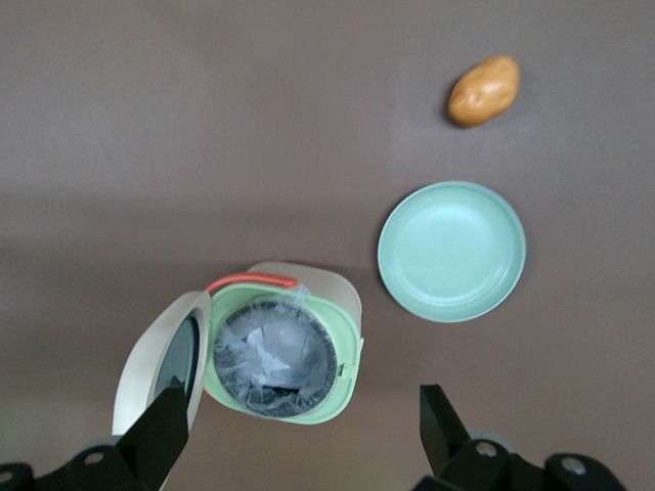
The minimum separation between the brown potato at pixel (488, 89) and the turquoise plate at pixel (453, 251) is 2.8 inches.
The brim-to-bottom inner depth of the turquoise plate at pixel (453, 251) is 0.6 inches.
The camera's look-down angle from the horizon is 77 deg.
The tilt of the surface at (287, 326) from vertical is 72 deg.
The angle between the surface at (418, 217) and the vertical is 81 deg.
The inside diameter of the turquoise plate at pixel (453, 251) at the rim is 7.4 inches.
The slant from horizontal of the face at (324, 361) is 6 deg.
